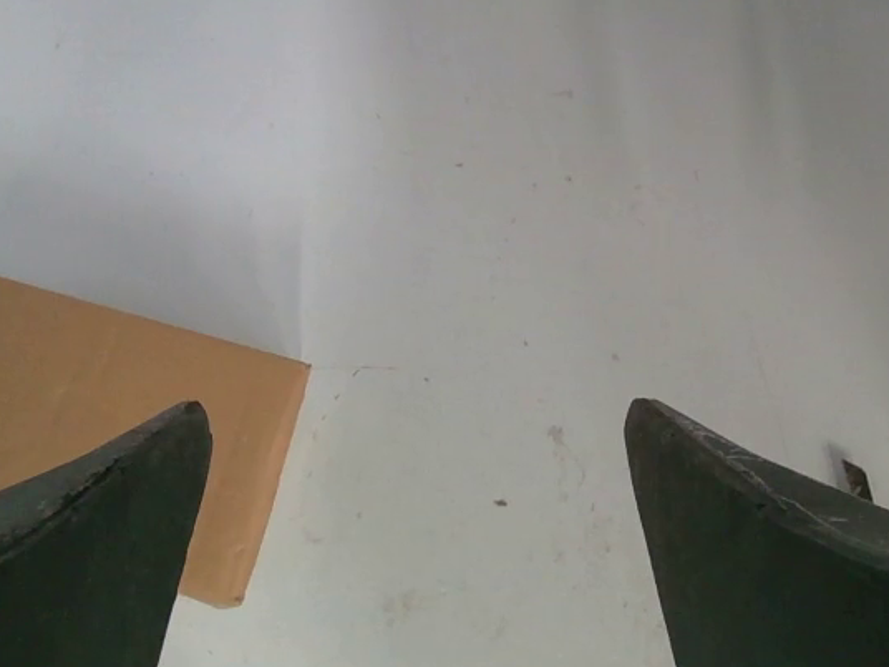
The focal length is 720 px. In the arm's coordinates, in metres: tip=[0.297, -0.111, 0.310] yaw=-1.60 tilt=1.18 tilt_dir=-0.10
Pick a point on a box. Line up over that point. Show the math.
Box: pixel (34, 370)
Spot straight below the gripper: (332, 503)
Offset right in the image ~ -0.147 m
Offset up in the image ~ 0.053 m
Image right, in the arm's axes = (cos(yaw), sin(yaw)) = (cos(-1.60), sin(-1.60)) = (-0.029, -1.000)
Image up, in the arm's axes = (-sin(yaw), cos(yaw)) = (1.000, -0.029)
Move = offset right * image right + offset up * image up = -0.147 * (-0.029, -1.000) + 0.053 * (1.000, -0.029) = (0.057, 0.145) m
Goal = tip + move = (0.297, -0.111) + (0.057, 0.145) = (0.354, 0.034) m
Length of the move = sqrt(0.057**2 + 0.145**2) = 0.156 m
Lined up already (within 0.02 m)? 0.156 >= 0.02, so no
